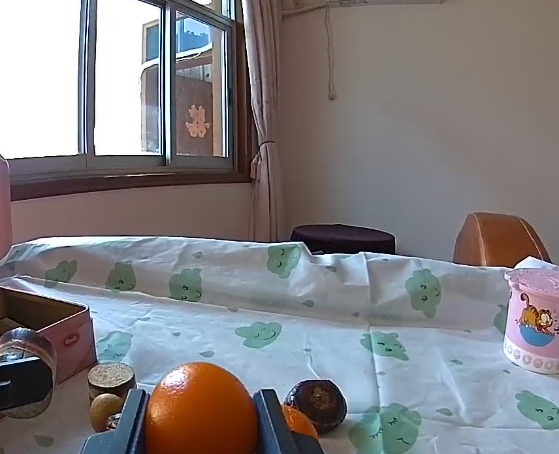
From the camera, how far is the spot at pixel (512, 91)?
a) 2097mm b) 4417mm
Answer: a
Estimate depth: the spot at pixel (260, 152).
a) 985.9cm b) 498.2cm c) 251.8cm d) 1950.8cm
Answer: c
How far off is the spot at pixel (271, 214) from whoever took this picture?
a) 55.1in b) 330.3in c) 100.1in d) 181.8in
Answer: c
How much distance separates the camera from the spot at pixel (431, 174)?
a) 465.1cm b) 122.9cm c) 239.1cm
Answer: c
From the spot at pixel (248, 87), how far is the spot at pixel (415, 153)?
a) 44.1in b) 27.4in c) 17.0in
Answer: a
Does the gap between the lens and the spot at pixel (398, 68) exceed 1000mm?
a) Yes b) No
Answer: a
